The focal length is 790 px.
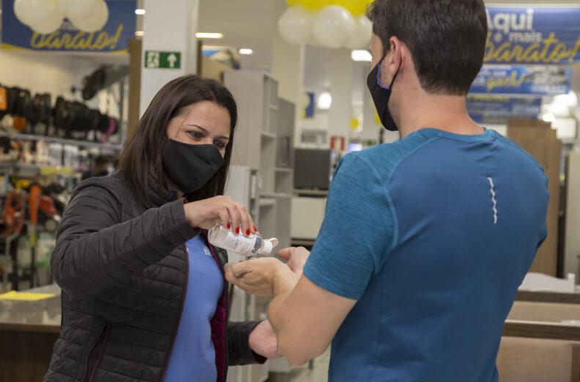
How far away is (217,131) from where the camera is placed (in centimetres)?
221

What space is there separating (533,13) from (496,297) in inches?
347

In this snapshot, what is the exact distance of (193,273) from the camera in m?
2.02

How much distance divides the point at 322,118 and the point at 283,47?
51.9 ft

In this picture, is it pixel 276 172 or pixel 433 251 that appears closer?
pixel 433 251

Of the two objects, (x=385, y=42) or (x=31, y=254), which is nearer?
(x=385, y=42)

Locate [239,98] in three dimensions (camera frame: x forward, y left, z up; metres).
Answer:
(6.78, 0.43, 0.79)

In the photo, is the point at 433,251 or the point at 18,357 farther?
the point at 18,357

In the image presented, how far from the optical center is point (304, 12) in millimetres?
7688

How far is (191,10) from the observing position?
230 inches

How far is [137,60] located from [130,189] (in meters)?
4.53

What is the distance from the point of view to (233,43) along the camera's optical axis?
1528 cm

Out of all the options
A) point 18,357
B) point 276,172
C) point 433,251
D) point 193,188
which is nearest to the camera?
point 433,251

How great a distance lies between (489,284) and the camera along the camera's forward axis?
1362mm

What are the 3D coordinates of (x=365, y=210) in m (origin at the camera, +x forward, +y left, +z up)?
(1.27, -0.12, -0.03)

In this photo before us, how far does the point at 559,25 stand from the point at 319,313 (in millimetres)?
9076

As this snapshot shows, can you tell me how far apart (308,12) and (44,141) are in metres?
5.91

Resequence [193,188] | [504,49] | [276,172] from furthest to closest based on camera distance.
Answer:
[504,49]
[276,172]
[193,188]

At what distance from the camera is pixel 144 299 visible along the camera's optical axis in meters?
1.90

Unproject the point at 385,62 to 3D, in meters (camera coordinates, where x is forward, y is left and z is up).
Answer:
(1.43, -0.17, 0.23)

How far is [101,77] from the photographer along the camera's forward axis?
45.7 feet

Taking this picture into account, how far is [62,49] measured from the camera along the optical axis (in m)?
11.2

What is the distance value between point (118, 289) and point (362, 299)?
0.74 metres
